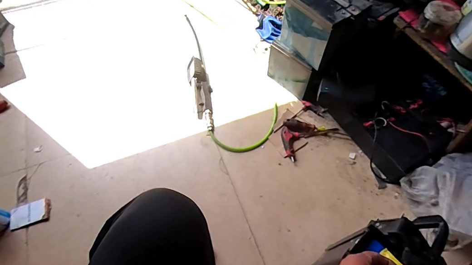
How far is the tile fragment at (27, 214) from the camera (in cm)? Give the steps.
Endpoints: (9, 220), (51, 207)
Physical span: about 12.4 cm
Span in the image = sqrt((51 - 9)^2 + (220 - 207)^2) = 44 px
Focal length: about 270 px
Distance = focal length * physical span / span in the image = 270 * 12.4 / 44 = 76.1 cm
